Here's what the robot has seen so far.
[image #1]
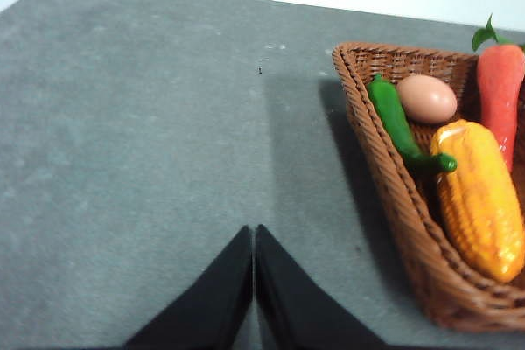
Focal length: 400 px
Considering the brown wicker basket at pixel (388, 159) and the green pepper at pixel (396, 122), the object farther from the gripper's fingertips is the green pepper.
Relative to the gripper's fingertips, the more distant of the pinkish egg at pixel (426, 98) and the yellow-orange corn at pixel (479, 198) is the pinkish egg.
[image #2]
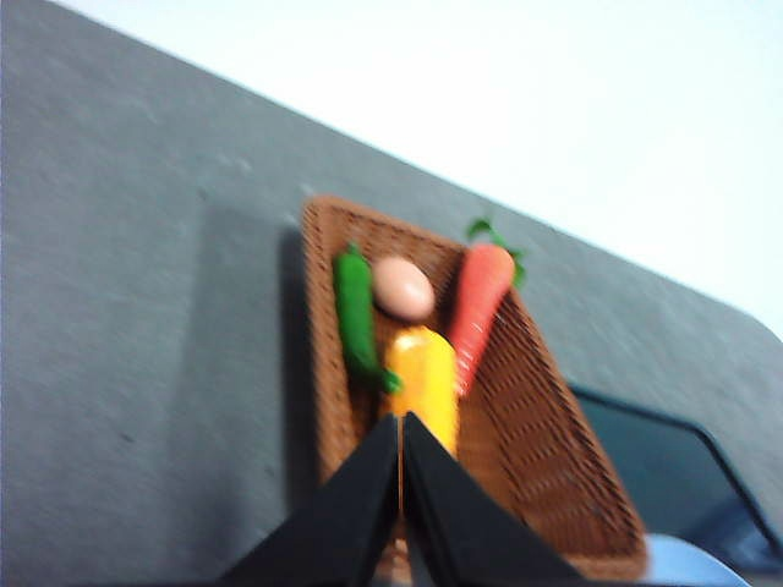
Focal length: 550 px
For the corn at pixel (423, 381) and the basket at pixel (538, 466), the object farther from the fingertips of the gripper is the basket.
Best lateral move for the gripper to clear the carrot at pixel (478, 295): left.
